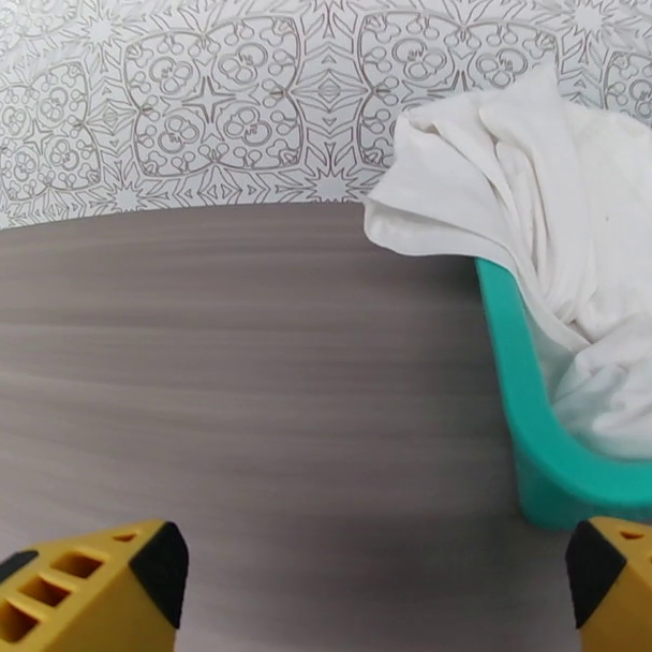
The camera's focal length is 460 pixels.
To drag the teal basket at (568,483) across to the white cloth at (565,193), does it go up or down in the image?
Up

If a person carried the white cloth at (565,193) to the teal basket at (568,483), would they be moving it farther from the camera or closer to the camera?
Closer

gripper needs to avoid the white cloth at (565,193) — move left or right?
Left

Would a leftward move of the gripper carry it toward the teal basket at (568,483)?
No

